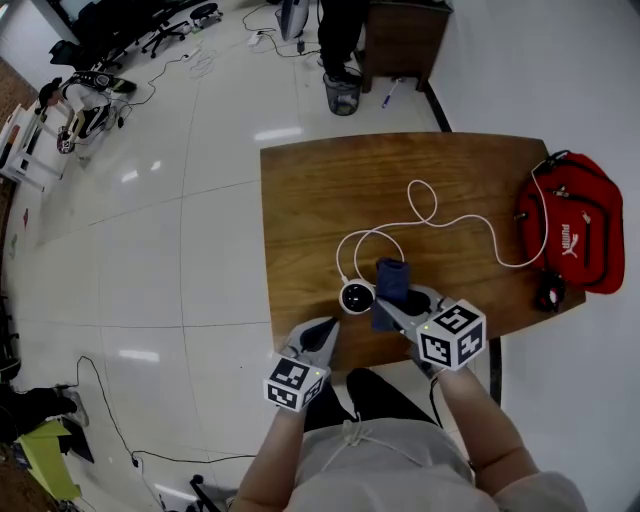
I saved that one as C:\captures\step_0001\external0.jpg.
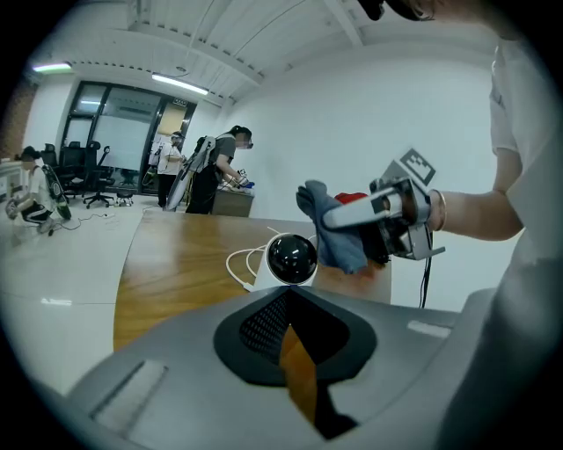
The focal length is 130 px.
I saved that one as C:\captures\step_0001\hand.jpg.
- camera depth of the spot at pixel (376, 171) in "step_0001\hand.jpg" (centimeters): 73.9
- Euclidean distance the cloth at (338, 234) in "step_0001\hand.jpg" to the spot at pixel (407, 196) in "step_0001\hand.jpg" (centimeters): 10.9
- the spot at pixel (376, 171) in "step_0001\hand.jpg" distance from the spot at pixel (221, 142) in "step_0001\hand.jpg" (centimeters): 136.1
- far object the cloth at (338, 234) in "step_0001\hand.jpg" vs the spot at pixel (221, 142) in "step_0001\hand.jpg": spot at pixel (221, 142) in "step_0001\hand.jpg"
